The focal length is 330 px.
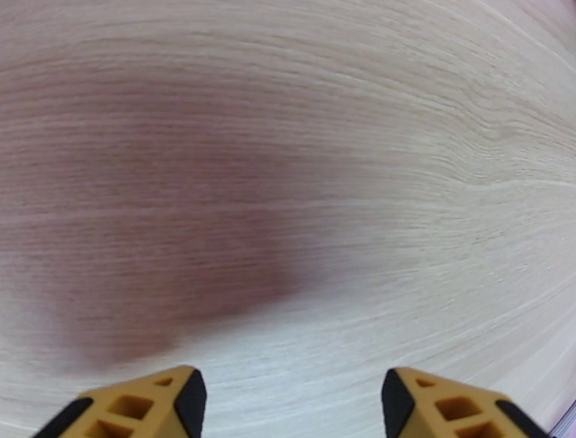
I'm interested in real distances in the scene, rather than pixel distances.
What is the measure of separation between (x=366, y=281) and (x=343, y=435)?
0.263 feet

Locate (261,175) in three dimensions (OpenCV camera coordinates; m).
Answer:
(-0.009, -0.014, 0.109)

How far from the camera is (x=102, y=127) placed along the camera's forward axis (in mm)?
90

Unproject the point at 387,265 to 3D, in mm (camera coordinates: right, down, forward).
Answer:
(41, 19, 129)

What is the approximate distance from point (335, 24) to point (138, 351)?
0.469 feet

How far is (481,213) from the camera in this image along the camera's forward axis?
0.485 feet

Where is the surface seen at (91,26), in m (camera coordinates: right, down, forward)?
(-0.070, -0.068, 0.083)

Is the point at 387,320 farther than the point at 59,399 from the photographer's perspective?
Yes

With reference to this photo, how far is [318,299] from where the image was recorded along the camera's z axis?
0.120 meters

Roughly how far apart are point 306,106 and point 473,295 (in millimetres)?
128

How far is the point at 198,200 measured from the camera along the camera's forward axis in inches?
4.05

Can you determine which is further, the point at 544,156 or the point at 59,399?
the point at 544,156

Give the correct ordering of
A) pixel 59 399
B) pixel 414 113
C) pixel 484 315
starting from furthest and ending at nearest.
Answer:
pixel 484 315 > pixel 414 113 > pixel 59 399

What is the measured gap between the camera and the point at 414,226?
13.2 cm

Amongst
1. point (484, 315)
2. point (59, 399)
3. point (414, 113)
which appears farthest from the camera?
point (484, 315)

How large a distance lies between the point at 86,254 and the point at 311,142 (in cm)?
8.6

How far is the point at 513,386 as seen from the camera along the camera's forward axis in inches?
7.42

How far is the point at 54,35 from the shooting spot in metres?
0.078

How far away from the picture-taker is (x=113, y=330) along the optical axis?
9.6 centimetres

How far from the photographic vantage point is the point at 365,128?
120mm

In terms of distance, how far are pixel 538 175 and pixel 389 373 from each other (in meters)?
0.178

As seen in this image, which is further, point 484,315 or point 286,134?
point 484,315
